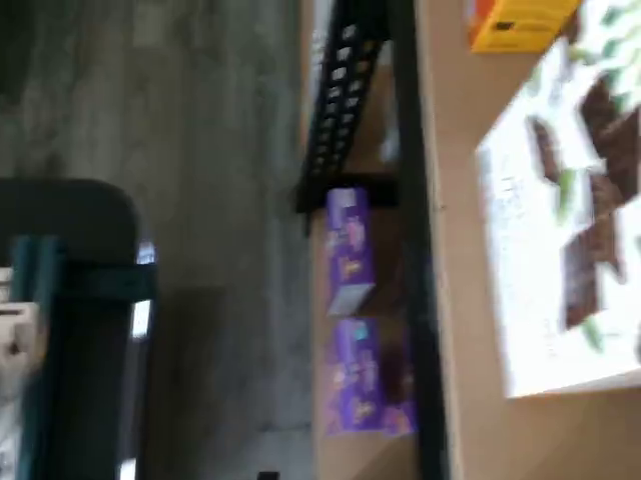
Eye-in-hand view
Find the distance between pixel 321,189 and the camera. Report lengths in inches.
39.7 inches
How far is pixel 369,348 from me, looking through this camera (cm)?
78.1 centimeters
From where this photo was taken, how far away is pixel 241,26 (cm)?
127.8 centimeters
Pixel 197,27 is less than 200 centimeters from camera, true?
yep
